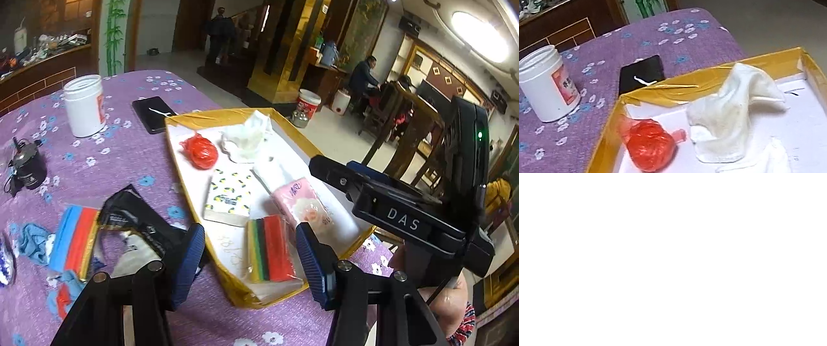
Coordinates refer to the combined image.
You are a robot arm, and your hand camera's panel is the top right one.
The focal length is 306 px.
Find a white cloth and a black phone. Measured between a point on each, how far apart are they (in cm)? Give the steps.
White cloth: at (731, 117), depth ≈ 27.5 cm
Black phone: at (642, 70), depth ≈ 50.8 cm
Offset across the image ≈ 14.9 cm
Depth offset = 50.8 - 27.5 = 23.3 cm
Straight-line distance = √(offset across the image² + depth offset²) = √(14.9² + 23.3²) = 27.7 cm
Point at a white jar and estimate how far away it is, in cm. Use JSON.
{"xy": [544, 83], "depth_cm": 43.3}
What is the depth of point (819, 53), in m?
1.92
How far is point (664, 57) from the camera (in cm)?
54.2
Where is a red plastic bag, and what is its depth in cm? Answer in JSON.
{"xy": [649, 147], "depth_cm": 28.8}
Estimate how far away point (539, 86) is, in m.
0.43
